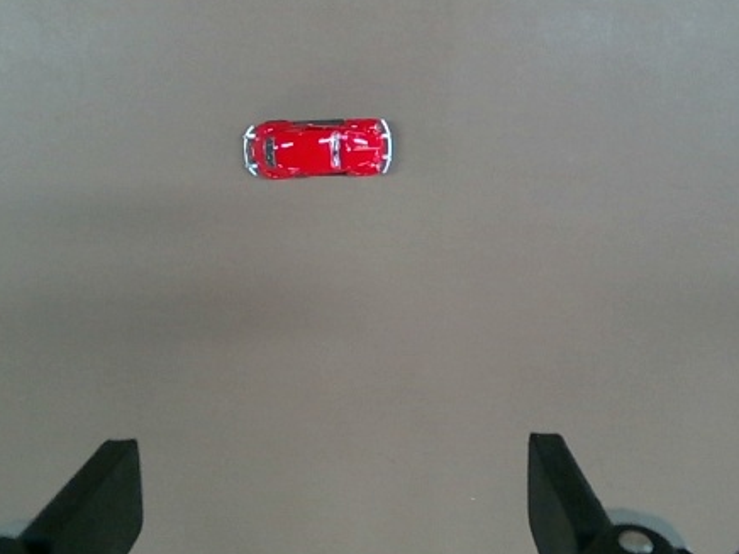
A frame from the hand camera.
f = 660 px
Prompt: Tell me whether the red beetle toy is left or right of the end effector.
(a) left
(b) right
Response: (a) left

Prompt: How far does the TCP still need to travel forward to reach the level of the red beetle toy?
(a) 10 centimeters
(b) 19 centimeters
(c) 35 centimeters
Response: (c) 35 centimeters

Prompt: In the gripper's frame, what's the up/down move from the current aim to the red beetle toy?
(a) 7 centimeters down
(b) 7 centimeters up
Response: (b) 7 centimeters up

